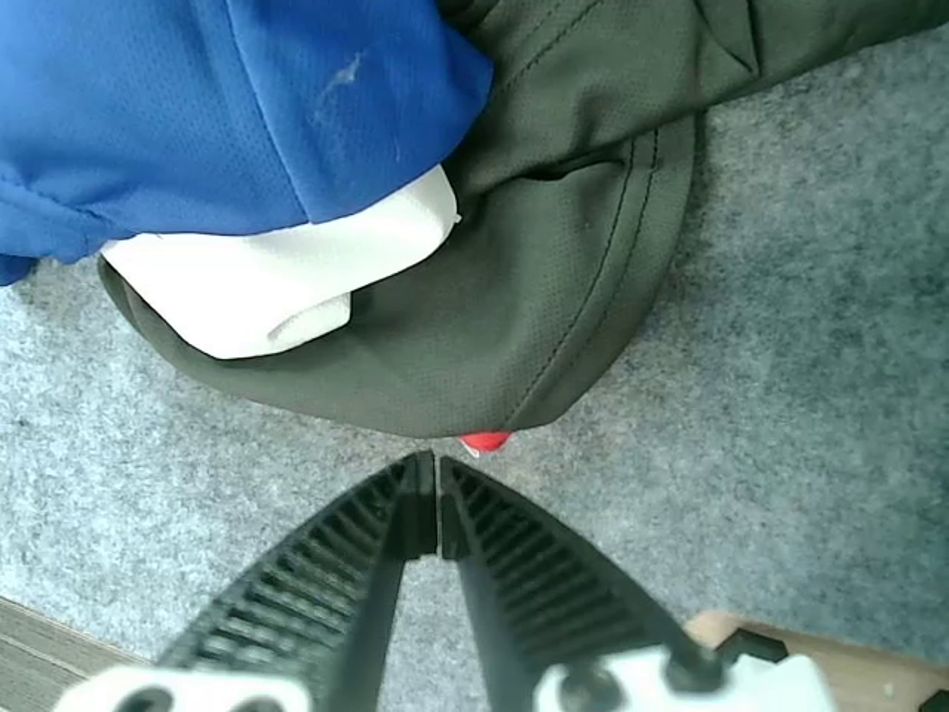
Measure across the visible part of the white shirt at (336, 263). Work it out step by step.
Physical span ~ 8.4 cm
Opposite edges: (151, 307), (444, 239)
Apparent span = sqrt((444 - 151)**2 + (307 - 239)**2) = 301 px
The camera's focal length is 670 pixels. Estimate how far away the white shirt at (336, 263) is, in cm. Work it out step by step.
Distance = focal length * physical span / apparent span = 670 * 8.4 / 301 = 18.7 cm
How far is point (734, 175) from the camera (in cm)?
19.4
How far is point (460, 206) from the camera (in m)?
0.186
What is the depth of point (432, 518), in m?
0.126
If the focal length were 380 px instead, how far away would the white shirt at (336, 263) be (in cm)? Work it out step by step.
Distance = focal length * physical span / apparent span = 380 * 8.4 / 301 = 10.6 cm
